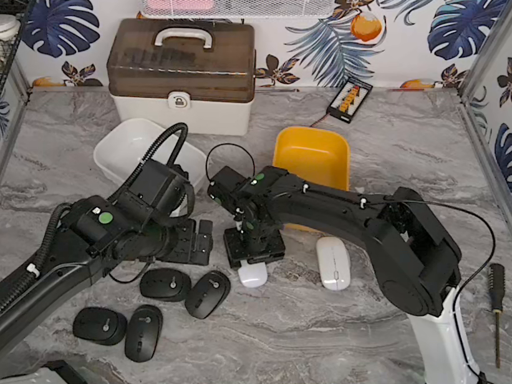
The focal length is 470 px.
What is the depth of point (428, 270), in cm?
54.6
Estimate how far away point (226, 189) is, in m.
0.78
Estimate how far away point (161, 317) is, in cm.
85.3
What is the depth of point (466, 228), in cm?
98.0
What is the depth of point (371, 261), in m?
0.55
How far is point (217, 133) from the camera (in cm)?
112.9
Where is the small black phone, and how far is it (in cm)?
(350, 98), 119.9 cm
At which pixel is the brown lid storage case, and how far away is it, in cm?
(183, 75), 98.4 cm
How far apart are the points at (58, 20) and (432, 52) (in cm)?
92.6
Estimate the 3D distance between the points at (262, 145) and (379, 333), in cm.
47.3
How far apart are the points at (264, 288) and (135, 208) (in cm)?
41.9
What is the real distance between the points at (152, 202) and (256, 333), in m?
0.41
